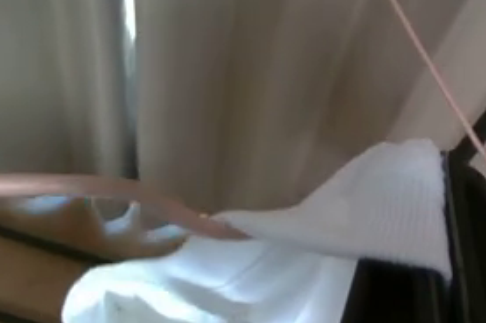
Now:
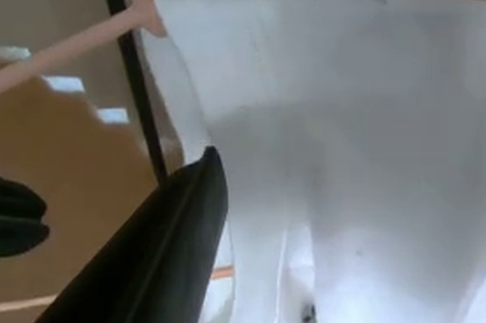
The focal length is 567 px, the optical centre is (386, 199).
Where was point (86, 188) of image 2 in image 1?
out of view
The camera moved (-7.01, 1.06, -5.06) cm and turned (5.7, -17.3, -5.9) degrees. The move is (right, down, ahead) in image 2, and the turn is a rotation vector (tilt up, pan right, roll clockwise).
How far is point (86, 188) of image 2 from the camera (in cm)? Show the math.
In image 1: out of view, so can't triangulate
Depth ≈ 133.1 cm
